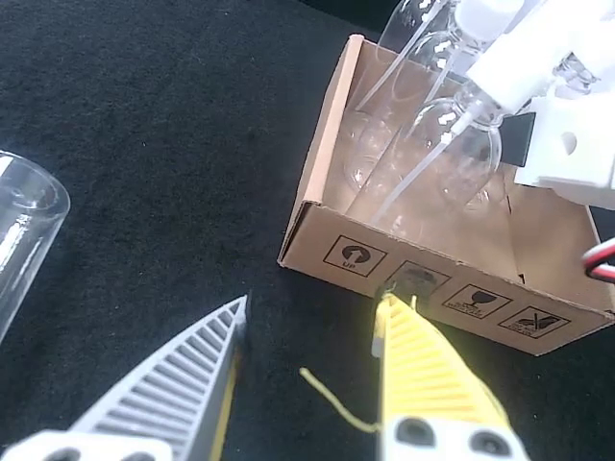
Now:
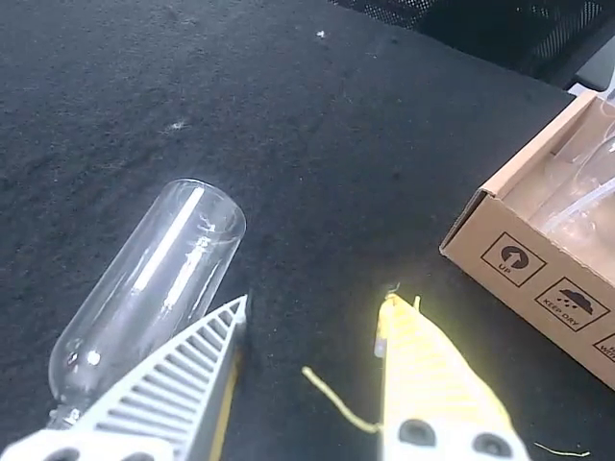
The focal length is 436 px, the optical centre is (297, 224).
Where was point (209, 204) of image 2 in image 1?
[19, 177]
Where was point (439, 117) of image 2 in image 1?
[294, 75]
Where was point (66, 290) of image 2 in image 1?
out of view
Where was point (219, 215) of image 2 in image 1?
[36, 189]
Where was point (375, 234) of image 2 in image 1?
[228, 197]
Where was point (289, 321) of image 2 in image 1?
[133, 296]
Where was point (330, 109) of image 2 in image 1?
[176, 69]
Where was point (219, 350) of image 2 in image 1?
on the gripper
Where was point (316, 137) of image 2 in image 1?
[162, 99]
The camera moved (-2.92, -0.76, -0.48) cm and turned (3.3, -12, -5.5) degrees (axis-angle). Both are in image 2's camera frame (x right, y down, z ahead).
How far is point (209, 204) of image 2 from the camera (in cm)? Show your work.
Match in image 1: (19, 177)
Lens distortion: small
Corrected for the turn = (19, 177) rotated by (-3.3, 12, 5.5) degrees = (139, 186)
Shift in x = 139 - 209 = -70 px
Pixels from centre = 139 - 297 = -158 px
Depth = (focal length · move right - pixels from centre · move ahead) / shift = (436 · (-2.92) - (-158) · (-0.48)) / (-70) = (-1273.12 - 75.84) / (-70) = -1348.96 / (-70) = 19.3 cm
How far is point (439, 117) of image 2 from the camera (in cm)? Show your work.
Match in image 1: (294, 75)
Lens distortion: small
Corrected for the turn = (294, 75) rotated by (-3.3, 12, 5.5) degrees = (399, 104)
Shift in x = 399 - 439 = -40 px
Pixels from centre = 399 - 297 = 102 px
Depth = (focal length · move right - pixels from centre · move ahead) / shift = (436 · (-2.92) - 102 · (-0.48)) / (-40) = (-1273.12 - (-48.96)) / (-40) = -1224.16 / (-40) = 30.6 cm
